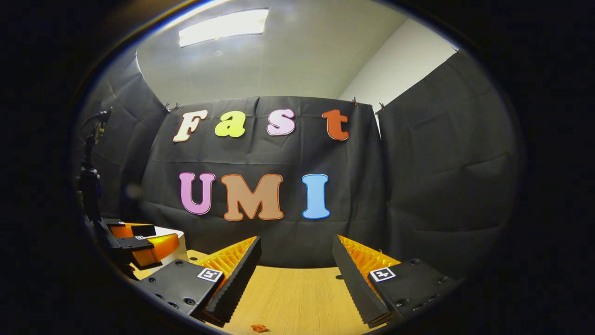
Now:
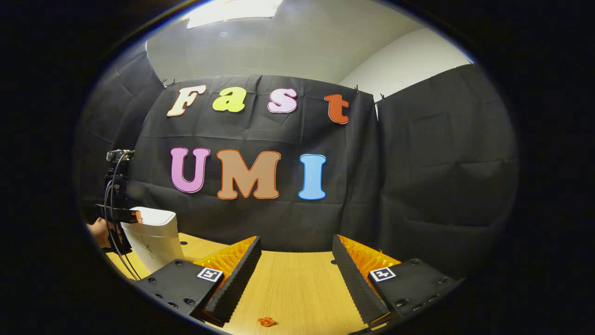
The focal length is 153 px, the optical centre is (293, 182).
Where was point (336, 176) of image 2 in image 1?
[340, 194]
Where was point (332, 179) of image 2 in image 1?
[335, 197]
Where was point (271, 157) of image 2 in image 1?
[273, 180]
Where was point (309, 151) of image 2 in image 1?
[311, 171]
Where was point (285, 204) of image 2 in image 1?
[290, 223]
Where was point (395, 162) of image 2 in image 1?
[400, 173]
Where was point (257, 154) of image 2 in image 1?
[259, 177]
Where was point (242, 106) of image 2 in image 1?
[243, 130]
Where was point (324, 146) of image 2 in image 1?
[326, 165]
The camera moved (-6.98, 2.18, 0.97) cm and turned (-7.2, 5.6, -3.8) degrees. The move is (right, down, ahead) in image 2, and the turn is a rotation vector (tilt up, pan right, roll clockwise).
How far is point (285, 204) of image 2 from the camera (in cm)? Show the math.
Same point in image 1: (290, 223)
Lens distortion: too large to triangulate
Estimated depth ≈ 84.1 cm
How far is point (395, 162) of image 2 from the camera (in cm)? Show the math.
Same point in image 1: (400, 173)
Lens distortion: too large to triangulate
Estimated depth ≈ 82.3 cm
